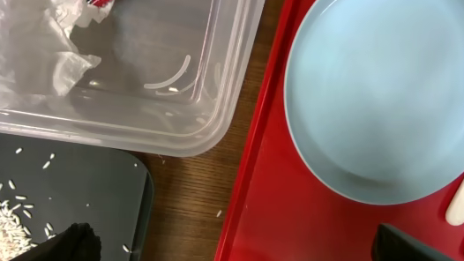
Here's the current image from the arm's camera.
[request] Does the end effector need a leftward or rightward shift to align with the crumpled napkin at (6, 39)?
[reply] Confirmed: left.
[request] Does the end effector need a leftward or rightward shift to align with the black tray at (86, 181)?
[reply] Confirmed: left.
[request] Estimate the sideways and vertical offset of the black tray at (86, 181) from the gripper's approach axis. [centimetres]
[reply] It's 10.9 centimetres left and 4.8 centimetres down.
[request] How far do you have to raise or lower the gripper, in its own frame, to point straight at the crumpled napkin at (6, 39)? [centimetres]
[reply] Move the gripper 5.0 centimetres up.
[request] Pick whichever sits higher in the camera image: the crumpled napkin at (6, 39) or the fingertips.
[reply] The crumpled napkin at (6, 39) is higher in the camera image.
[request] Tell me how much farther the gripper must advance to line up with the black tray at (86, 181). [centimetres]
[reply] 10.2 centimetres.
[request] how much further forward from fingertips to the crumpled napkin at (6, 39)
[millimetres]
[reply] Approx. 113 millimetres.
